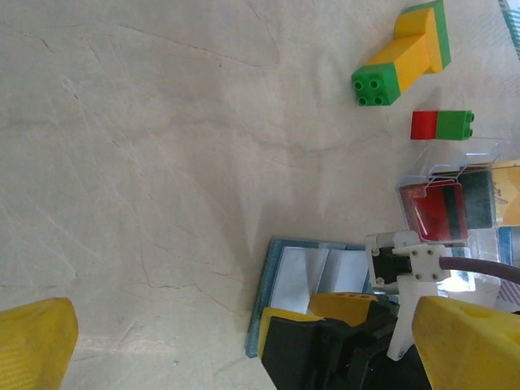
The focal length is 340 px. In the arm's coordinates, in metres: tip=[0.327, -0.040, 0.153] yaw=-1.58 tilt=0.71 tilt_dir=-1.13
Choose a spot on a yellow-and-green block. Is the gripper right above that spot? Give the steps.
Yellow-and-green block: pixel (418, 51)
Spot straight below the gripper: (103, 218)
Offset right in the image ≈ 0.276 m
Offset up in the image ≈ 0.123 m
Image right, in the arm's axes = (cos(yaw), sin(yaw)) = (cos(-1.58), sin(-1.58)) = (-0.009, -1.000)
Image up, in the arm's axes = (-sin(yaw), cos(yaw)) = (1.000, -0.009)
Move = offset right · image right + offset up · image up = 0.276 · (-0.009, -1.000) + 0.123 · (1.000, -0.009) = (0.121, -0.277) m
Target = tip + move = (0.327, -0.040) + (0.121, -0.277) = (0.448, -0.317) m
Distance to move = √(0.121² + (-0.277)²) = 0.302 m
Lined up (within 0.02 m)? 0.302 ≥ 0.02, so no
